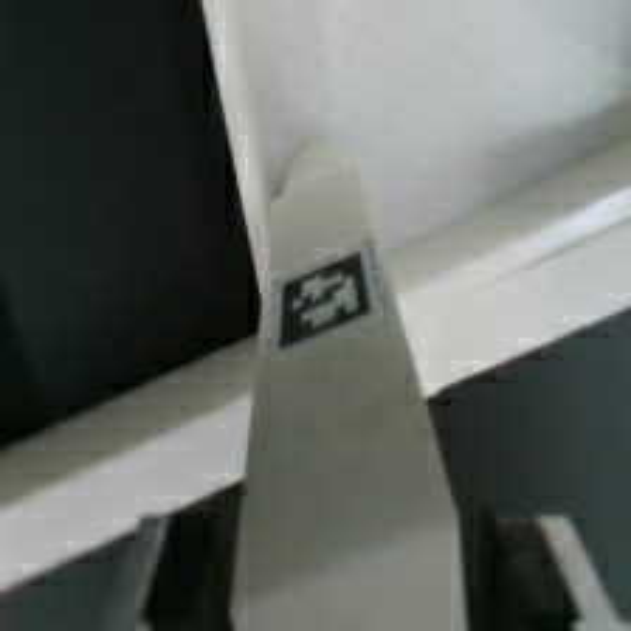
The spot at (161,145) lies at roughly 17.6 cm from the camera.
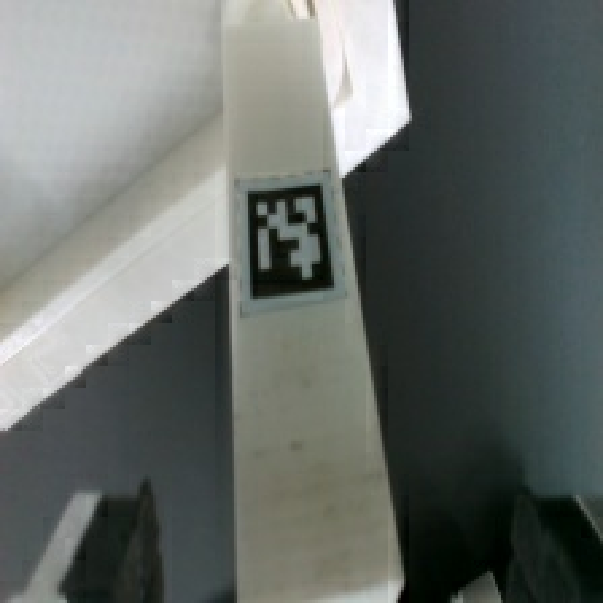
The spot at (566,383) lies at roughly 33.6 cm from the camera.
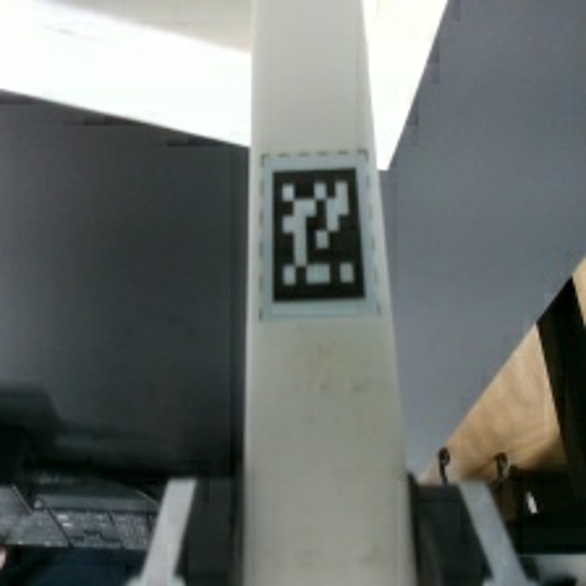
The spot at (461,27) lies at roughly 18.5 cm from the camera.
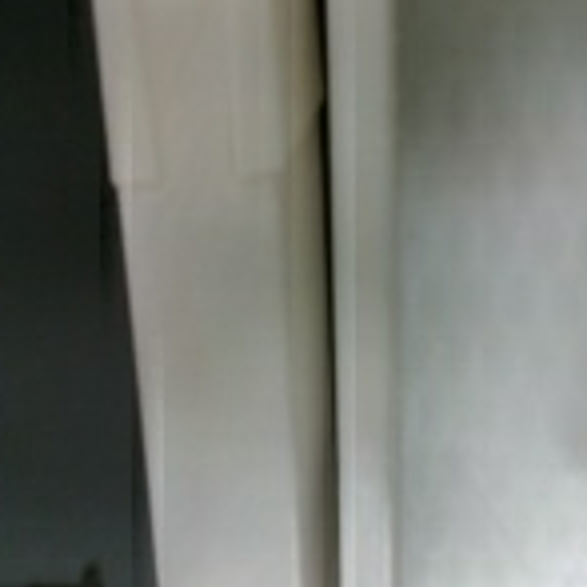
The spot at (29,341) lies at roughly 12.1 cm from the camera.
